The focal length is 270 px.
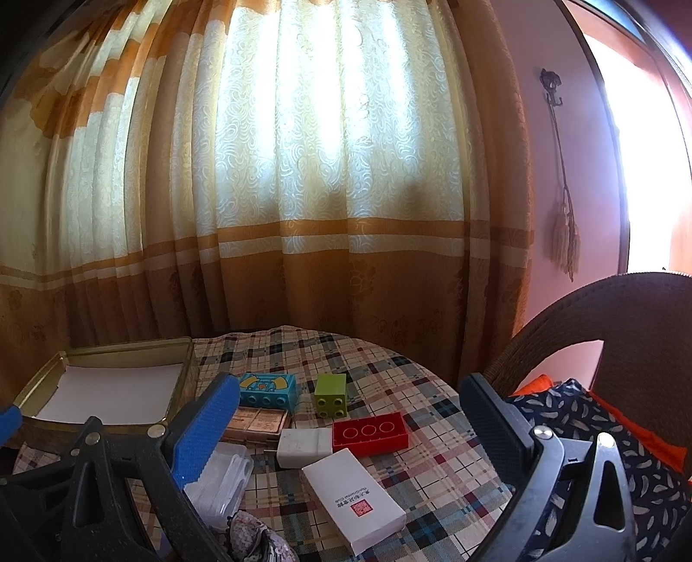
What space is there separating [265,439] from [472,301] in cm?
39.5

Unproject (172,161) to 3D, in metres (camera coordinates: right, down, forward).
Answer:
(-0.446, -0.347, 0.496)

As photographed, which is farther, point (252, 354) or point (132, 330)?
point (132, 330)

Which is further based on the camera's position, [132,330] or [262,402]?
[132,330]

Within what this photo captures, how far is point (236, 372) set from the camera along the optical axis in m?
0.335

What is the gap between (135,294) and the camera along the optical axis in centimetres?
59.3

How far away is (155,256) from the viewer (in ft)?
1.751

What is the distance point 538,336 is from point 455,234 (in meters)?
0.235

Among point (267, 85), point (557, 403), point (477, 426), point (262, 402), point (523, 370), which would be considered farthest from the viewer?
point (267, 85)

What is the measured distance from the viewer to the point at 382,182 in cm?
47.4

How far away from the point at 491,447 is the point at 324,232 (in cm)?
51.0

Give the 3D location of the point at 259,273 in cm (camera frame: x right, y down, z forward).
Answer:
(-19.8, -5.4, 56.6)

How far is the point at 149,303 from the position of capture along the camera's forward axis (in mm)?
615

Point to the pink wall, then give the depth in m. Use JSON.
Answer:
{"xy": [543, 151], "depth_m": 0.450}

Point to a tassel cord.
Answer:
(565,242)

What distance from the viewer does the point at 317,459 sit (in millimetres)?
180

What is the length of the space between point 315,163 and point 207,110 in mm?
323

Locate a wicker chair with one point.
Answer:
(606, 311)

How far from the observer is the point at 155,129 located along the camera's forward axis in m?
0.445

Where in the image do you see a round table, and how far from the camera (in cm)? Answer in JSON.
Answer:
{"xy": [389, 376], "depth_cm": 30.0}

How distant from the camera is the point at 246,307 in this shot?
22.26 inches
